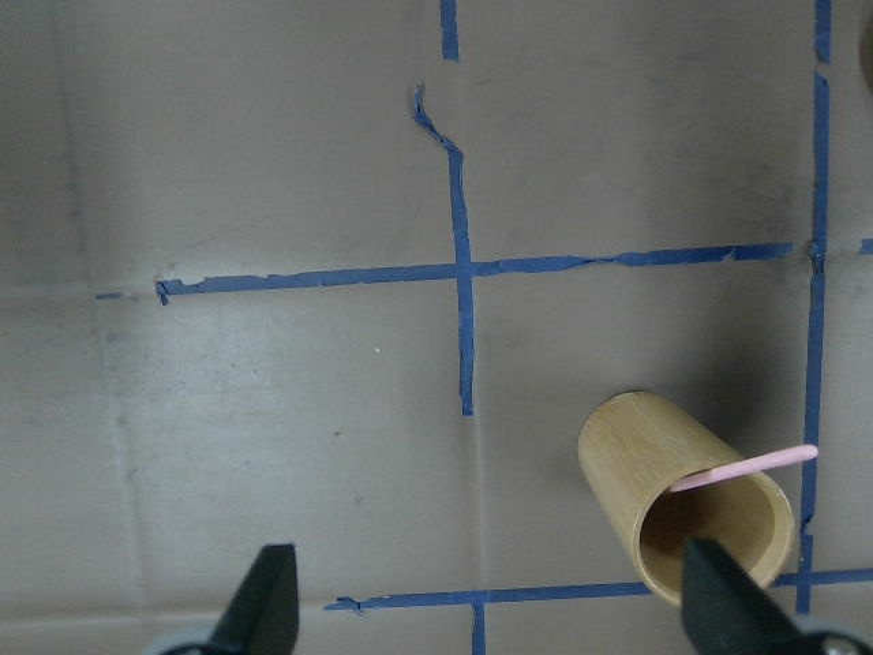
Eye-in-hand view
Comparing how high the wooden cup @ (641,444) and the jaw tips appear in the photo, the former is higher.
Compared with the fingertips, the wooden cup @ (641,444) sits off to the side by 10 cm right.
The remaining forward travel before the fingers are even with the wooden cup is 19 cm.
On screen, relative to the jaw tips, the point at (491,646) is lower.
